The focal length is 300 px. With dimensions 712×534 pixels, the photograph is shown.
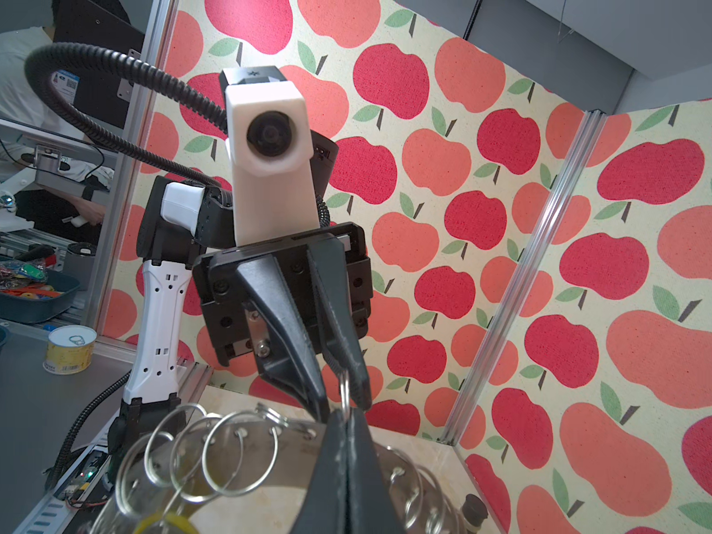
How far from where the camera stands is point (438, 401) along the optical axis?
94.6 cm

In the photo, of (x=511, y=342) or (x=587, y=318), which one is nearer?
(x=587, y=318)

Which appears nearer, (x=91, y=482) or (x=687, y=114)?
(x=91, y=482)

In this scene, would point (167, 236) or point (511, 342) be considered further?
point (511, 342)

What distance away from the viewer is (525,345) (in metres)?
0.825

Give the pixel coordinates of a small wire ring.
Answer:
(344, 390)

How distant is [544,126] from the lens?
0.794 metres

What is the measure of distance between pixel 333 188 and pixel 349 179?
1.75 inches

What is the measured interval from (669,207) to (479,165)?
372mm

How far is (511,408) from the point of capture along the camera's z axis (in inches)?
31.86

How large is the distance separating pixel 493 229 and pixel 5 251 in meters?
1.496

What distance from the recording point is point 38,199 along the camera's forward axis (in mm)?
1059

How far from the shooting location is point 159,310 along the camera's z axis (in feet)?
1.445

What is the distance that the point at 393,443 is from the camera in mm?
811

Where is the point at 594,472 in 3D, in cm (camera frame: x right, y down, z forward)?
(45.5, 36.8, 60.5)

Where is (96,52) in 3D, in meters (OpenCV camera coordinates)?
(-0.112, -0.086, 0.121)

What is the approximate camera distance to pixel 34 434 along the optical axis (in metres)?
0.476

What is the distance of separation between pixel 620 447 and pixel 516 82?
0.770 metres
